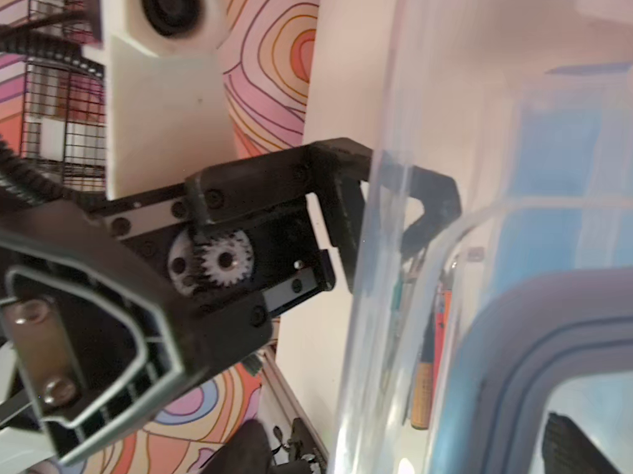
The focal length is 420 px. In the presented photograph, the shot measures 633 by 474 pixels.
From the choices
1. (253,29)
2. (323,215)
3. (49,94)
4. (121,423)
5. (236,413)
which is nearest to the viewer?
(121,423)

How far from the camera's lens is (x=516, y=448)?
81mm

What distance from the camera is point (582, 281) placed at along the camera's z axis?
0.263 ft

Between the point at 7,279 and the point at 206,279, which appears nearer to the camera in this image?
the point at 7,279

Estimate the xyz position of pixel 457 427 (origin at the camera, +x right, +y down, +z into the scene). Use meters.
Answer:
(0.029, 0.036, 0.083)

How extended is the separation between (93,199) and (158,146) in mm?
29

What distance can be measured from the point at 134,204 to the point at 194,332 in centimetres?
9.6

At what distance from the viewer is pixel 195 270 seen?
17.5cm

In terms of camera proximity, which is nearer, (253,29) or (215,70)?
(215,70)

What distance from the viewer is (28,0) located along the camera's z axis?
2.045ft

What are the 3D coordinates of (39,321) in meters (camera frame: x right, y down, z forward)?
(-0.070, 0.020, 0.128)

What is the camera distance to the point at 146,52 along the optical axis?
0.153 meters

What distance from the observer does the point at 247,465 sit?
0.089 meters

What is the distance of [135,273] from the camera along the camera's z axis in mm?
96

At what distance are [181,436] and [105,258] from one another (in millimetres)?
886

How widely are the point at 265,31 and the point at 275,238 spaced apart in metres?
0.672

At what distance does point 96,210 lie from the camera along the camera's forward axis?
0.163m

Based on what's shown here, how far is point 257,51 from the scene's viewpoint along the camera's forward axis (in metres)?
0.768

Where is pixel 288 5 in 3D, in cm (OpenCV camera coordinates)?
(-4.8, -40.1, 76.6)

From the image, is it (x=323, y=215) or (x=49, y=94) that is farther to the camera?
(x=49, y=94)

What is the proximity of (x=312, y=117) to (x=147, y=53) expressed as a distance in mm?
592

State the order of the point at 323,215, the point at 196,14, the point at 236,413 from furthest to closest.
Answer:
the point at 236,413
the point at 323,215
the point at 196,14

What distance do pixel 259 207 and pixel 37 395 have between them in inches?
3.29
